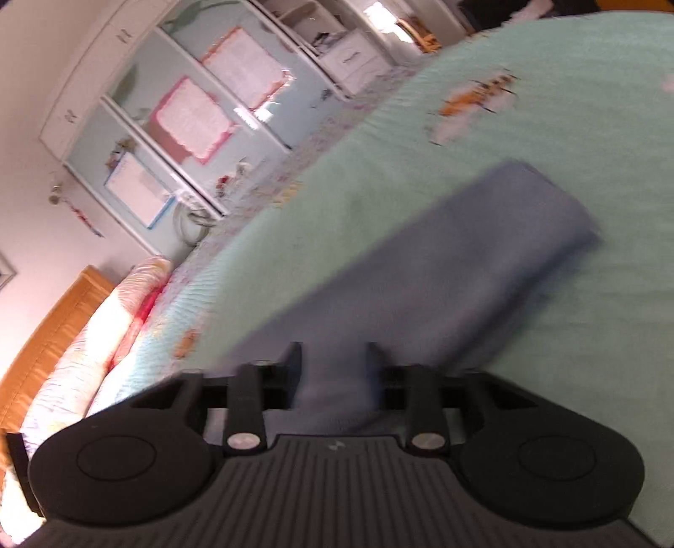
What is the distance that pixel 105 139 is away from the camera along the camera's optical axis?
72.96 inches

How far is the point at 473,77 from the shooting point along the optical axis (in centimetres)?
31.9

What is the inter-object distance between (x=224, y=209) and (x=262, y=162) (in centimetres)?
48.0

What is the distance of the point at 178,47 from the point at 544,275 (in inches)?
100.51

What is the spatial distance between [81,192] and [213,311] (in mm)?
2680

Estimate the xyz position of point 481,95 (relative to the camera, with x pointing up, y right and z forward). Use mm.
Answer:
(189, 148, 265)

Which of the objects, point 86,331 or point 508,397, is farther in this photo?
point 86,331

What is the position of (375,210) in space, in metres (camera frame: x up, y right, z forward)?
(0.055, 0.029, 0.256)

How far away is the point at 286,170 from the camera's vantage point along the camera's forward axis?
928mm

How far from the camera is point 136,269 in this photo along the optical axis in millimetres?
1508

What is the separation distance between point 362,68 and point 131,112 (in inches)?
69.90

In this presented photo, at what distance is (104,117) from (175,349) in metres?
2.51

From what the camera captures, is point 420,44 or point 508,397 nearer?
point 508,397

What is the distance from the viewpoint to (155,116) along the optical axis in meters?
1.84

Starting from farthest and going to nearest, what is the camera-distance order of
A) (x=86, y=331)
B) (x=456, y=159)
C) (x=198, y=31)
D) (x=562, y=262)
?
1. (x=198, y=31)
2. (x=86, y=331)
3. (x=456, y=159)
4. (x=562, y=262)

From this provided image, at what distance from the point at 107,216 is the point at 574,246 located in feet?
9.76

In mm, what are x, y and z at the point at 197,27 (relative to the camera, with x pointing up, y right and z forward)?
(1789, -1026, 1546)

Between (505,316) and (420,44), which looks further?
(420,44)

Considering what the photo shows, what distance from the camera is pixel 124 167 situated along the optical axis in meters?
2.01

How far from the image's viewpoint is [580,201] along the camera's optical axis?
113 millimetres

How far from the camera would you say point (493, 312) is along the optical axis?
0.11 m

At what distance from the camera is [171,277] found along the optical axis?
5.157ft

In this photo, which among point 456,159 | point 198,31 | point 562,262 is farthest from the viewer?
point 198,31
